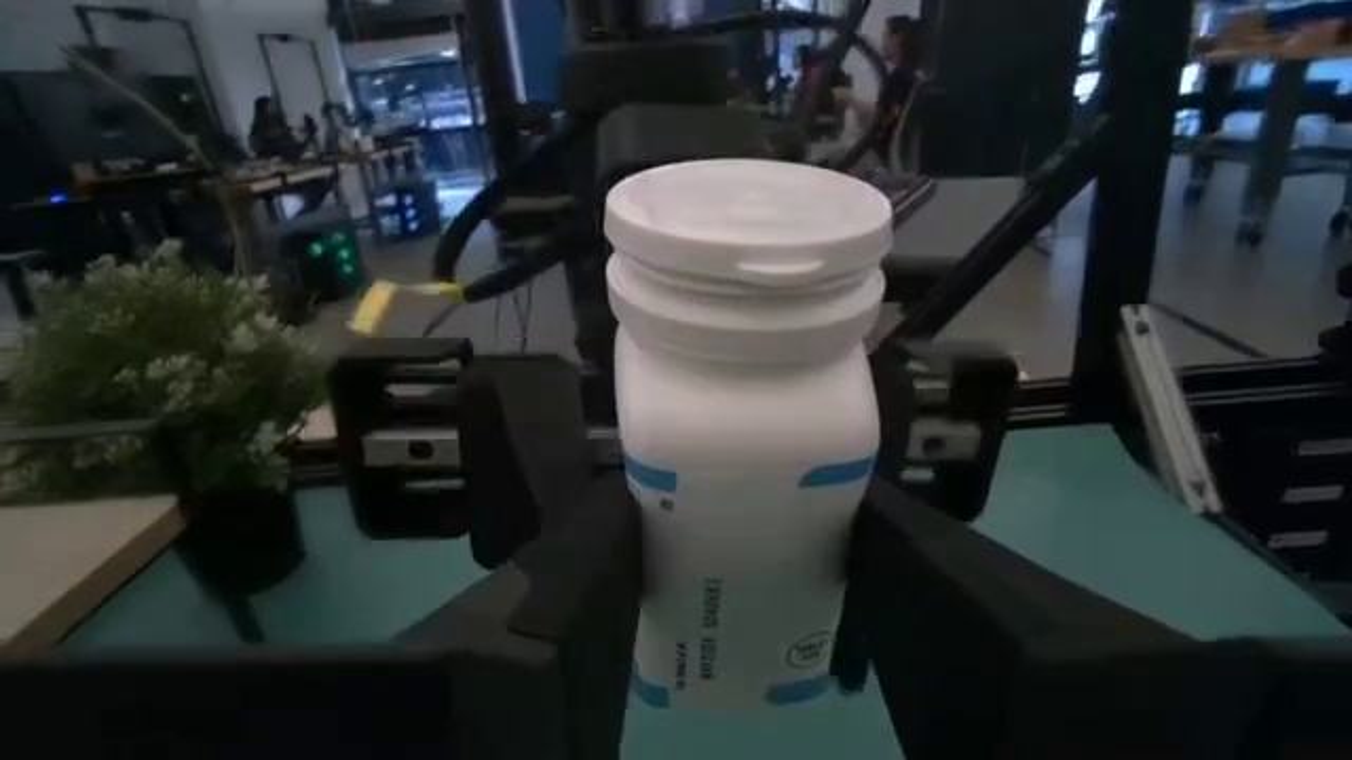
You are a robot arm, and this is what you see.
Operator: How far off is the blue-banded label @ (837, 473) from whoever took this picture?
Robot: Relative to the camera, the blue-banded label @ (837, 473) sits at a depth of 86 mm.
Operator: How far off is the white bottle @ (748, 239) from whoever took this picture?
Robot: Relative to the camera, the white bottle @ (748, 239) sits at a depth of 75 mm.
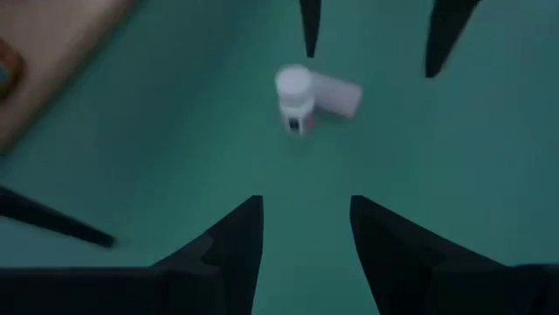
Operator: How far off is the small white bottle @ (293, 77) from whoever took this picture?
Robot: Relative to the camera, the small white bottle @ (293, 77) sits at a depth of 262 mm.
